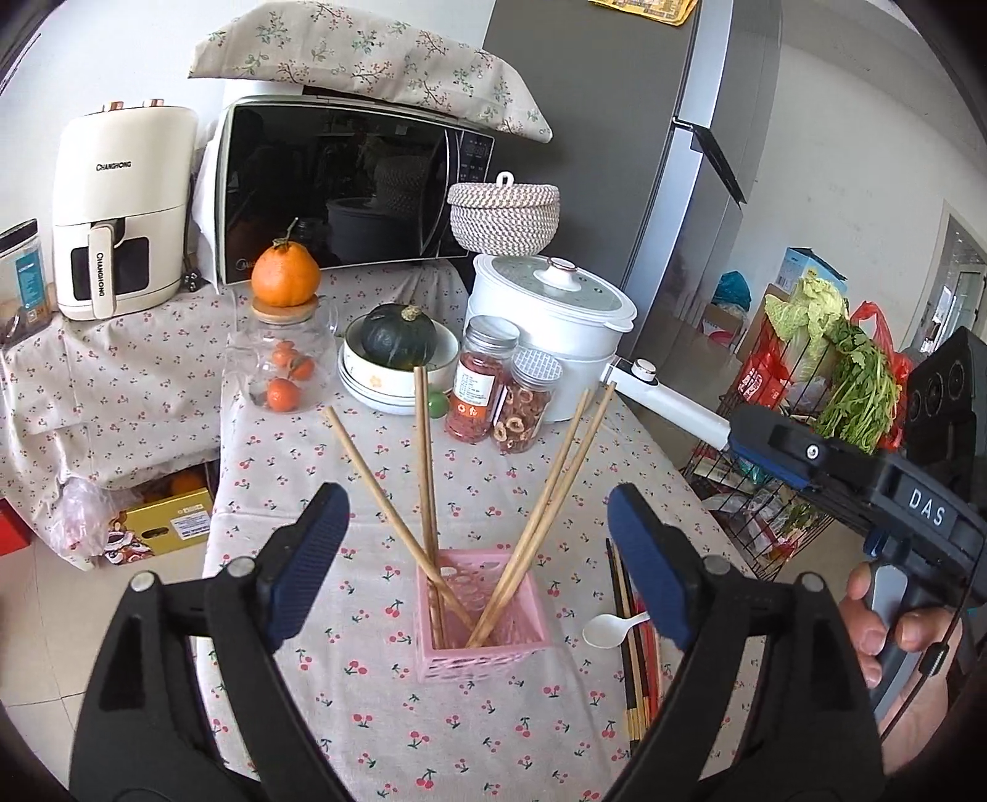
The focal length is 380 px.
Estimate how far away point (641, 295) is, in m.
0.660
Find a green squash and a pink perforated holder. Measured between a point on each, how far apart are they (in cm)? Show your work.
Green squash: pixel (399, 338), depth ~ 44.9 cm
Pink perforated holder: pixel (519, 633), depth ~ 22.0 cm
Difference across the image ~ 25.9 cm
Depth difference = 44.9 - 22.0 = 22.9 cm
Straight-line distance = sqrt(difference across the image**2 + depth difference**2) = sqrt(25.9**2 + 22.9**2) = 34.6 cm
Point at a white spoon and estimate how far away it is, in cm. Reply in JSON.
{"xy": [608, 630], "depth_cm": 28.7}
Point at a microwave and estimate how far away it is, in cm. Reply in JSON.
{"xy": [364, 174], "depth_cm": 47.1}
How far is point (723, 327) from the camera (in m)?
2.228
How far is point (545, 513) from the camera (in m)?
0.236
